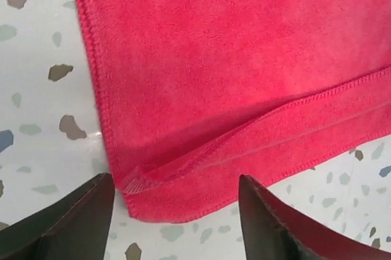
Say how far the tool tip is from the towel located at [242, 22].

14 cm

